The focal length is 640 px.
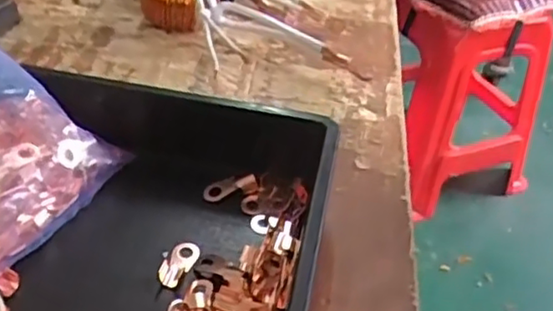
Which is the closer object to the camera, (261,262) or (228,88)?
(261,262)

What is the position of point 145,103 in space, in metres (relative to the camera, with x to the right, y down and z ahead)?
(-0.104, -0.041, 0.507)

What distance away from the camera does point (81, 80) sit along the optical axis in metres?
0.510

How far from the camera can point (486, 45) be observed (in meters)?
1.208

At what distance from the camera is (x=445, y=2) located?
1203 millimetres

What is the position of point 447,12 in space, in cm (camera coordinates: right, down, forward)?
(31.4, -26.2, 120.1)

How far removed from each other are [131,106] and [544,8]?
36.82 inches

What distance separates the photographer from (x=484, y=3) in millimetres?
1180

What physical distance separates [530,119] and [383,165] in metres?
0.890

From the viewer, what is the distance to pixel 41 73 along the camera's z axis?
504mm

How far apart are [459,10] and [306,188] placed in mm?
816

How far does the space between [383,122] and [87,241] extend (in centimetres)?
28.1

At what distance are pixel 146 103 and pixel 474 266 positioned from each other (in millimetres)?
1004

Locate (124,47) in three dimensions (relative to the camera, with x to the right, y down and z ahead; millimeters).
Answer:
(-159, -113, 665)

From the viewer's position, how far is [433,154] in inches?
51.61

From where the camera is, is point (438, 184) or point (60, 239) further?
point (438, 184)

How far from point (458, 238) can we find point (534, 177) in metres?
0.258

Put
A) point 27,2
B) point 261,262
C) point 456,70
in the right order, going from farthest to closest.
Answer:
1. point 456,70
2. point 27,2
3. point 261,262

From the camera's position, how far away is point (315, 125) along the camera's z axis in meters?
0.489

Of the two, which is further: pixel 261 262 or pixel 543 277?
pixel 543 277

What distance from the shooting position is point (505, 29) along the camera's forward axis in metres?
1.192

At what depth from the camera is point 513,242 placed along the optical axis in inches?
54.27

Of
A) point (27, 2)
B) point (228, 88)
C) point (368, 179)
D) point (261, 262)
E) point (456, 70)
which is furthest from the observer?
point (456, 70)
